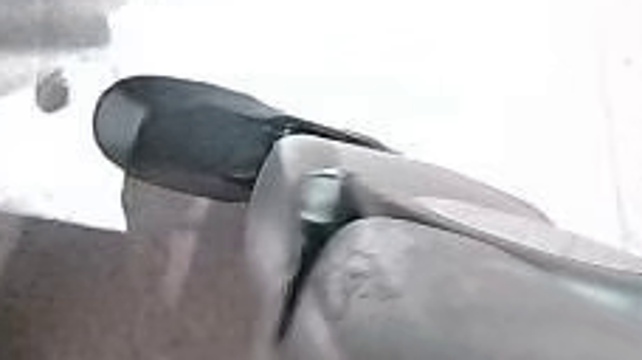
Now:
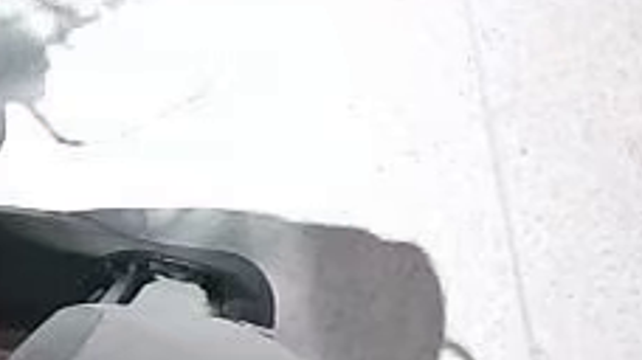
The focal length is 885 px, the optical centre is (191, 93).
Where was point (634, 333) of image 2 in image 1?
out of view
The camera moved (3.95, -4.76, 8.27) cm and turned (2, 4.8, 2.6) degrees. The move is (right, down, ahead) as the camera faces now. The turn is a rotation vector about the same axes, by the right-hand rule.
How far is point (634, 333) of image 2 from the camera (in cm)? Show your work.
Same point in image 1: out of view, so can't triangulate
Estimated depth: about 53.8 cm
